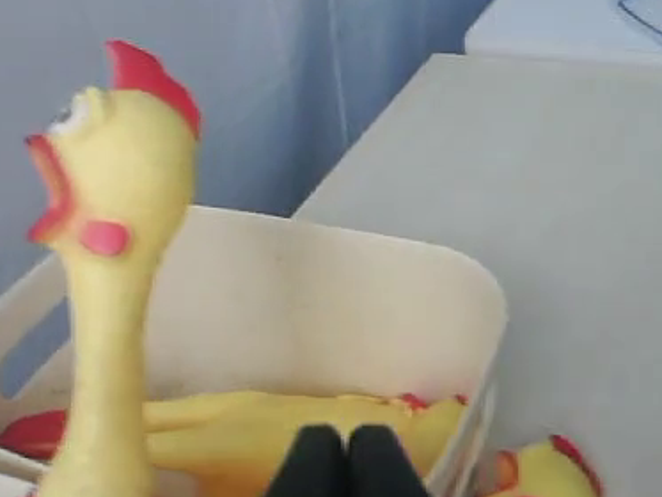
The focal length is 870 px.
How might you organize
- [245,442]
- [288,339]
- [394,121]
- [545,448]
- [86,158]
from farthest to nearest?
[394,121] > [288,339] > [545,448] > [245,442] > [86,158]

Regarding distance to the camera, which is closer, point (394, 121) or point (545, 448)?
point (545, 448)

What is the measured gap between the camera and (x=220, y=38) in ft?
2.55

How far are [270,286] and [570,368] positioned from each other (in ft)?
0.67

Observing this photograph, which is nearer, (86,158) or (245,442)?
(86,158)

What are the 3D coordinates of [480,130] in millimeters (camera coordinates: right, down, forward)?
(137, -109, 805)

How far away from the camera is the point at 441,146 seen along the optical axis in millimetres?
794

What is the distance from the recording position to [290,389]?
1.730ft

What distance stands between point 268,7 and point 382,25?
9.50 inches

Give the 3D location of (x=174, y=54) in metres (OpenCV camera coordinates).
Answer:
(-0.129, -0.161, 0.727)

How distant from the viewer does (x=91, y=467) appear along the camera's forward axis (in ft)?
0.95

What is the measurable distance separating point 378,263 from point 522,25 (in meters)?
0.58

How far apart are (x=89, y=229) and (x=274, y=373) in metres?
0.25

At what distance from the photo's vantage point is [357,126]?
1043 mm

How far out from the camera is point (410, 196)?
0.73 metres

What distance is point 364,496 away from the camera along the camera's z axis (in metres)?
0.10

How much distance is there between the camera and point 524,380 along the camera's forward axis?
0.55m

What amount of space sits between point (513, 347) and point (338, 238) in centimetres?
18.0

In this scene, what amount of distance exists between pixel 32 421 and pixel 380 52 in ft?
2.35

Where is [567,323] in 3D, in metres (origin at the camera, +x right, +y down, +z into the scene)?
(0.159, 0.051, 0.587)

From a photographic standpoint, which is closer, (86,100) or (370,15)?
(86,100)

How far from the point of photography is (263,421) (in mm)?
445

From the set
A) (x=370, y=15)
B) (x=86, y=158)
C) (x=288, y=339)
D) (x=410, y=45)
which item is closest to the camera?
(x=86, y=158)
